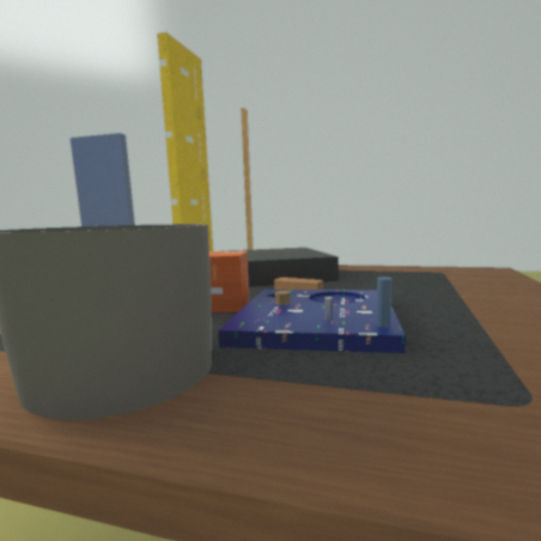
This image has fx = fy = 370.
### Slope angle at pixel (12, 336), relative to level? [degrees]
87°

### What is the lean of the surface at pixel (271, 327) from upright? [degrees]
88°

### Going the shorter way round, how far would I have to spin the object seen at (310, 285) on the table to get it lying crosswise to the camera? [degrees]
31°

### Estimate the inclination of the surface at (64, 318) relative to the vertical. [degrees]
2°

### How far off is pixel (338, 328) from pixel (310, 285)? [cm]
16 centimetres

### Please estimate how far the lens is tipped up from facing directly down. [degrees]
81°

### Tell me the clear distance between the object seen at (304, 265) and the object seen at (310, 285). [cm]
3 centimetres

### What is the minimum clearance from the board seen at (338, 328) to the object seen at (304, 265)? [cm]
8 centimetres

